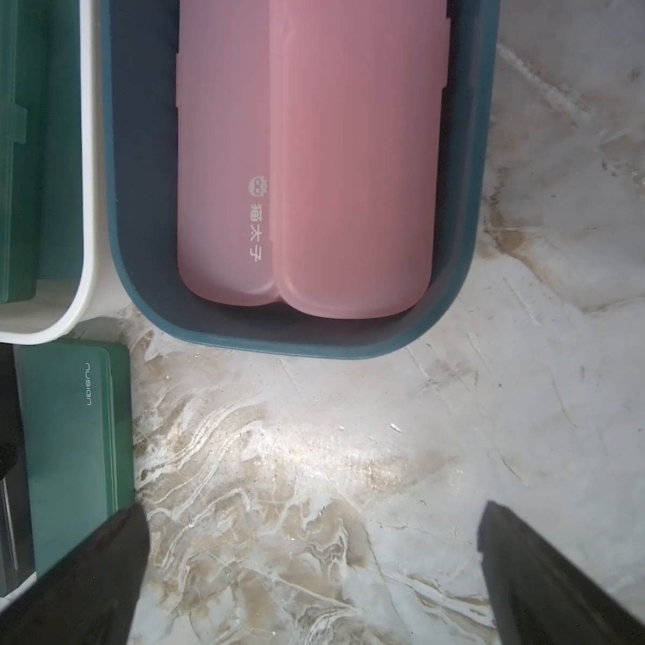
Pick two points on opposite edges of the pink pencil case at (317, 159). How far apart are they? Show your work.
Physical span ≈ 13.1 cm
Endpoints: (178, 159), (437, 159)
Apparent span = 437 − 178 = 259 px
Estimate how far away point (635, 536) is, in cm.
19.6
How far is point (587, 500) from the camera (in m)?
0.200
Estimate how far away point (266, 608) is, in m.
0.257
